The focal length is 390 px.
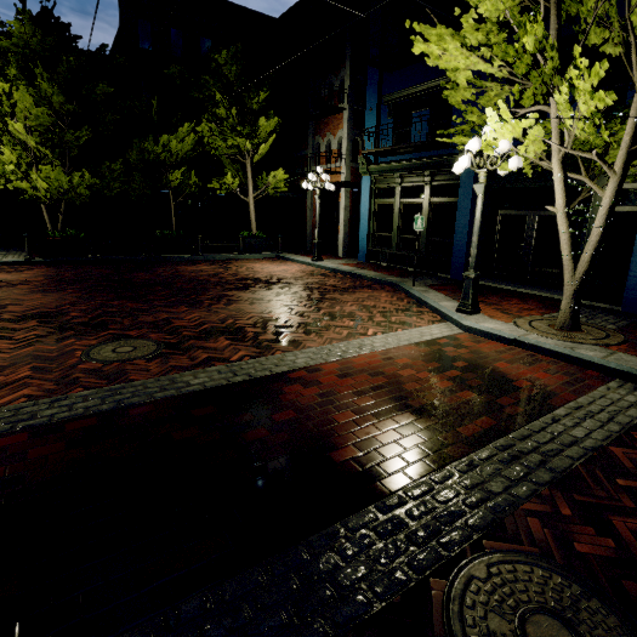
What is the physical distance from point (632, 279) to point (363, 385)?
7.62m

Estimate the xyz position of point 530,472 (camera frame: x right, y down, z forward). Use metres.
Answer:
(1.80, 1.29, 3.21)

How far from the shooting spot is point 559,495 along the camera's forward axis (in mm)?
2955

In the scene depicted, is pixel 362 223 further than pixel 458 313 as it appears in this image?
Yes

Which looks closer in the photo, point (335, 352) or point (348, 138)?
point (335, 352)

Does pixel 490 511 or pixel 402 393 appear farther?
pixel 402 393

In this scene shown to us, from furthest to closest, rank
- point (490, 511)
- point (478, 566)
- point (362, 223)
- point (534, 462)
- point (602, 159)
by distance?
point (362, 223) > point (602, 159) > point (534, 462) > point (490, 511) > point (478, 566)

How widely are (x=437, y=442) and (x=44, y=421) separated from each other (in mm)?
3762

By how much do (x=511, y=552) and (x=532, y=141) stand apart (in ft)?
21.9

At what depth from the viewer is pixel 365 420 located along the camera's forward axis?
13.2ft

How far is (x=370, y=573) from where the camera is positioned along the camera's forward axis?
233cm

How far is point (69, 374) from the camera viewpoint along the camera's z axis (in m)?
5.06

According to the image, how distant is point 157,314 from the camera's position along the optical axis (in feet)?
25.8

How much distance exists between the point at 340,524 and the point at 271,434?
125 centimetres

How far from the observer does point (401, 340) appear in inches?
259

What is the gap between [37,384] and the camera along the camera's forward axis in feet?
15.7

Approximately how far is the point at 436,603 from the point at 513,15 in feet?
22.8

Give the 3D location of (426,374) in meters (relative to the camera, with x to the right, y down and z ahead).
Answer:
(1.48, 0.74, 5.19)

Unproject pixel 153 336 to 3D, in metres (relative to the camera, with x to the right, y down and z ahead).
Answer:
(-2.65, 0.28, 6.54)

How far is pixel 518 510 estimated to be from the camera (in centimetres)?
281

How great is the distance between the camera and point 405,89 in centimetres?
1335

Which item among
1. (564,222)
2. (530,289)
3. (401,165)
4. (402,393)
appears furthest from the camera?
(401,165)

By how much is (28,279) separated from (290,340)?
8.73 meters
